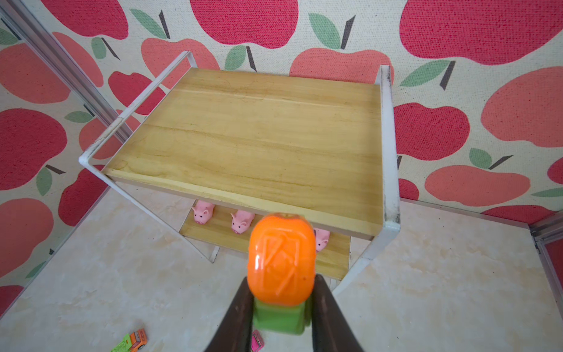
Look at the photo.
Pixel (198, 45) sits 39.8 cm from the camera.
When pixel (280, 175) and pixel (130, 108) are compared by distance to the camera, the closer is pixel (280, 175).
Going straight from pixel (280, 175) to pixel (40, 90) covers 67.9 cm.
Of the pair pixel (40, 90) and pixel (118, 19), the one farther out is pixel (40, 90).
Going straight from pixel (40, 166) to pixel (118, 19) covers 41.0 cm.
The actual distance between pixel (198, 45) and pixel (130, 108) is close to 23.5 cm.
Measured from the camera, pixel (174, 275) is 48.3 cm away.
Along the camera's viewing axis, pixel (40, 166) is 51.7 cm out.
